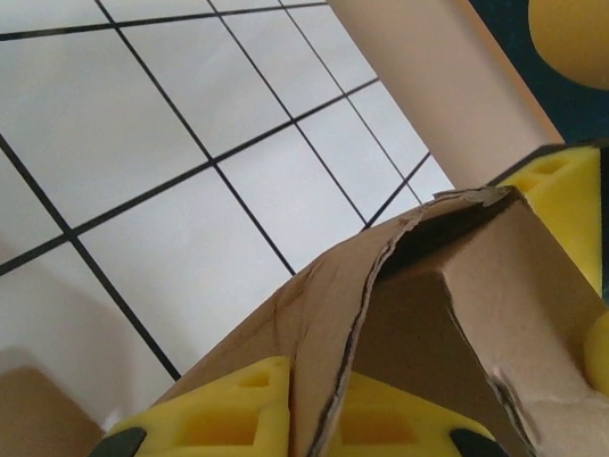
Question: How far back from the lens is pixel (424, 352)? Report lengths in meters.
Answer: It's 0.091m away.

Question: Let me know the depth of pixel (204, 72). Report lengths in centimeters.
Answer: 29.8cm, roughly.

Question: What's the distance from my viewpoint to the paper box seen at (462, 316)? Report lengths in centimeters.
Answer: The depth is 8.1cm.

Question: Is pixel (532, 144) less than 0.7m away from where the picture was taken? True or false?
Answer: true

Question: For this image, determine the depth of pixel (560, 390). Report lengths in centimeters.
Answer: Its depth is about 8.5cm.

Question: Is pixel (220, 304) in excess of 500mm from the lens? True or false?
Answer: false

